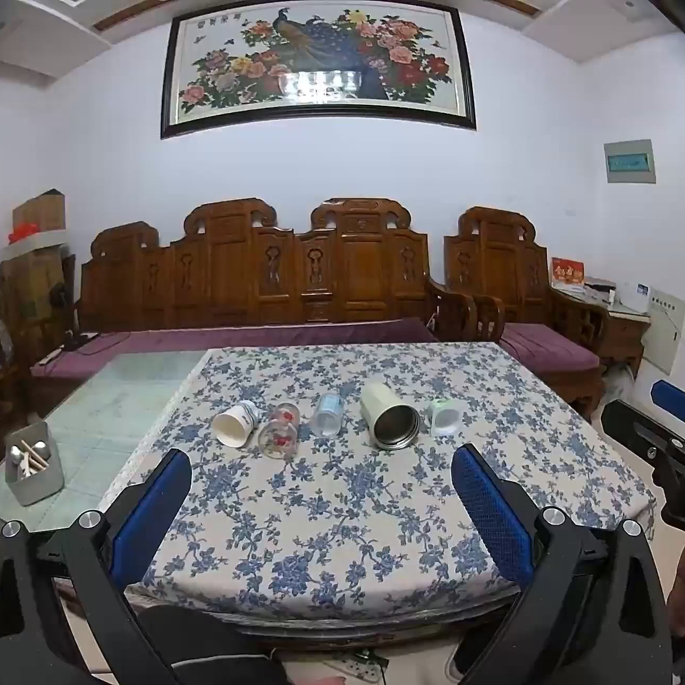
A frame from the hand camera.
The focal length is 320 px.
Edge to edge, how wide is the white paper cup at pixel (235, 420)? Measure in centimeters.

About 6.7 centimetres.

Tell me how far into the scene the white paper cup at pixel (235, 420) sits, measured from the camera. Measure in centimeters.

Somewhere near 56.4 centimetres.

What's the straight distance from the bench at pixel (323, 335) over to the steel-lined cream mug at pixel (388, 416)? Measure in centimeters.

~94.2 centimetres

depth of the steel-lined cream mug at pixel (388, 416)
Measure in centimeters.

Looks like 56.1 centimetres.

